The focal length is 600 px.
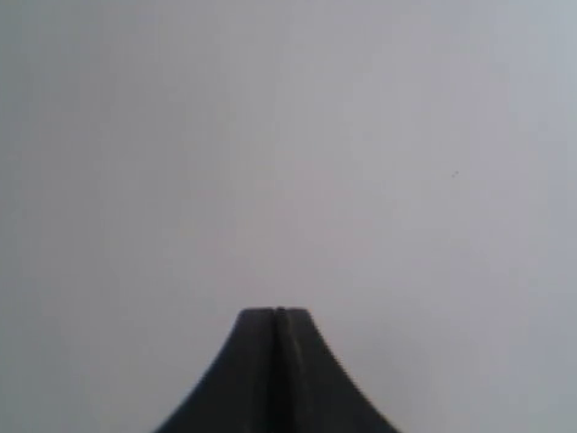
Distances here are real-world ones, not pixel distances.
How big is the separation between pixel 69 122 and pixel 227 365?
0.483 meters

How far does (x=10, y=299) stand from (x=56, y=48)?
0.754ft

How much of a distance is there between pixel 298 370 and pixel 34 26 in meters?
0.515

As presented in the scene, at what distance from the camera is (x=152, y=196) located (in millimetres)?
538

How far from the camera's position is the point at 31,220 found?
0.534m

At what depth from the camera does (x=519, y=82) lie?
0.530 metres

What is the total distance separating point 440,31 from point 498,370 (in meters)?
0.301

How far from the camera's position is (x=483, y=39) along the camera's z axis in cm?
52.4

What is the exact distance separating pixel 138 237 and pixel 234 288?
0.324 ft

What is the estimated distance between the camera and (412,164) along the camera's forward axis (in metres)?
0.536

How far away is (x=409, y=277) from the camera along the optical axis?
53.7 cm

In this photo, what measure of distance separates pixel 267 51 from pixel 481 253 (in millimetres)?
261

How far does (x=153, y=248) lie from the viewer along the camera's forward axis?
0.543 metres

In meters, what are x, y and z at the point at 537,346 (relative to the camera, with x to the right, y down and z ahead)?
(0.216, 0.112, 0.535)

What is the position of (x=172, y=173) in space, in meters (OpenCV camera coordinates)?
(-0.105, -0.039, 0.537)

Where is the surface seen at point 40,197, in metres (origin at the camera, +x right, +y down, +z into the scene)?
(-0.221, -0.017, 0.532)

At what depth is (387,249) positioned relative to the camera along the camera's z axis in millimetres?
538

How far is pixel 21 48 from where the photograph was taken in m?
0.518
